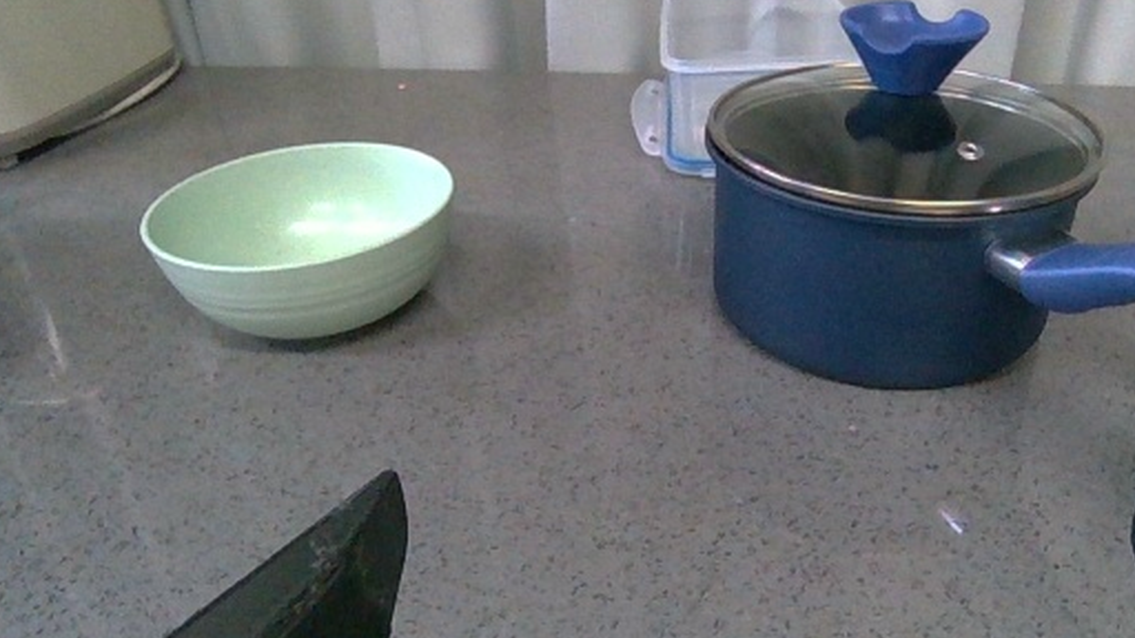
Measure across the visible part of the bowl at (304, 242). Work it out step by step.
True span ≈ 11.7 cm
Edge pixels: (157, 261), (445, 223)
Apparent span = √((445 - 157)² + (261 - 223)²) = 290 px
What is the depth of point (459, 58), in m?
0.768
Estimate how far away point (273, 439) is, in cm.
34.9
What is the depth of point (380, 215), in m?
0.471
